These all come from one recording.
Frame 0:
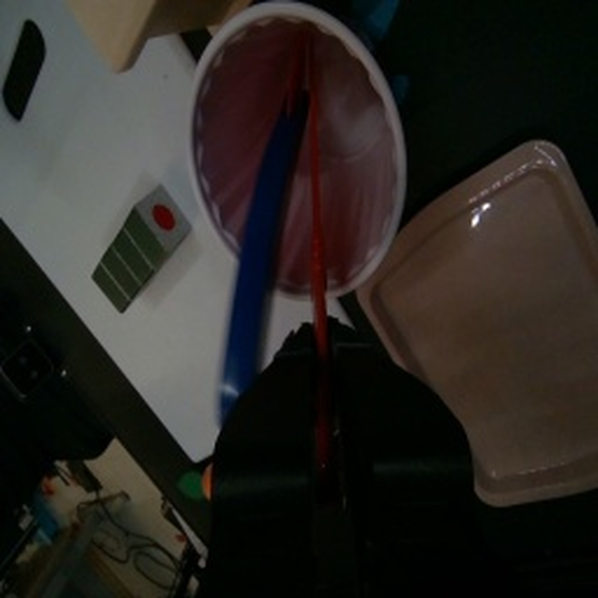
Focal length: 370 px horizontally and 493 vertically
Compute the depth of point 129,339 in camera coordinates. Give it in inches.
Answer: 17.0
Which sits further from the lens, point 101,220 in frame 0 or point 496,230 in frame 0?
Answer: point 101,220 in frame 0
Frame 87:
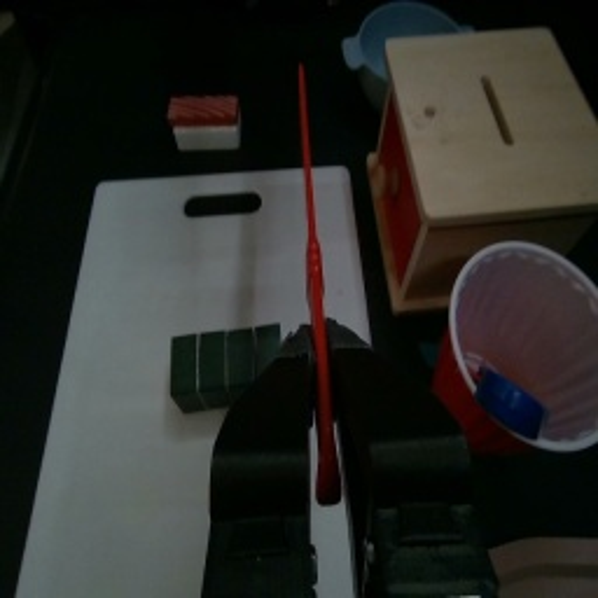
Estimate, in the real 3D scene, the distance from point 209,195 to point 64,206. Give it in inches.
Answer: 5.7
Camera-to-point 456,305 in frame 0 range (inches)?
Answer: 11.3
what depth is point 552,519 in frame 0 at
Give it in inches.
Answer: 13.5
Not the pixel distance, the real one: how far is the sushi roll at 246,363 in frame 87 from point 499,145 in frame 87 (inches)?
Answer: 8.5
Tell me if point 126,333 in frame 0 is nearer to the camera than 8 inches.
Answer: Nope.
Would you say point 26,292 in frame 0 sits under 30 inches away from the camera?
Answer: Yep.
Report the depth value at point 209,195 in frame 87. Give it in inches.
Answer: 14.6
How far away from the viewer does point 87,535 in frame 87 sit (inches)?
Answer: 10.1
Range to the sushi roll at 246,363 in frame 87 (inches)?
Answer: 10.6
